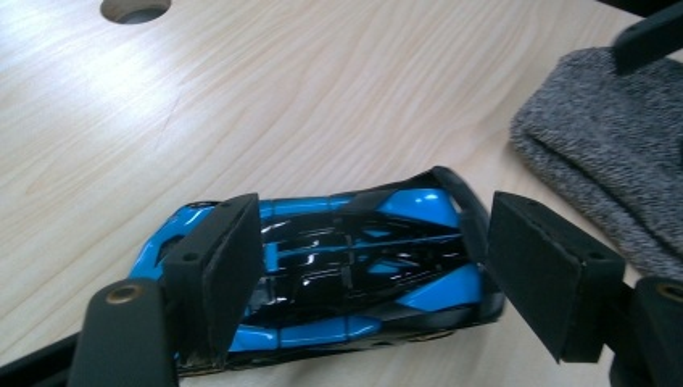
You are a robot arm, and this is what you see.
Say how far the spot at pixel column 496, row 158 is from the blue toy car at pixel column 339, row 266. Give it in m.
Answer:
0.126 m or so.
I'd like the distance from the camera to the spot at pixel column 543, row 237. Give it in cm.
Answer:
Roughly 7.6 cm.
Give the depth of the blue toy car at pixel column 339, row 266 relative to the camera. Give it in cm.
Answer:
Somewhere near 12.6 cm.
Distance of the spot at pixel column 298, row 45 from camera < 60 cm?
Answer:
Yep.
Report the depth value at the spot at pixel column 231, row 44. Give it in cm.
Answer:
Looks like 24.3 cm.
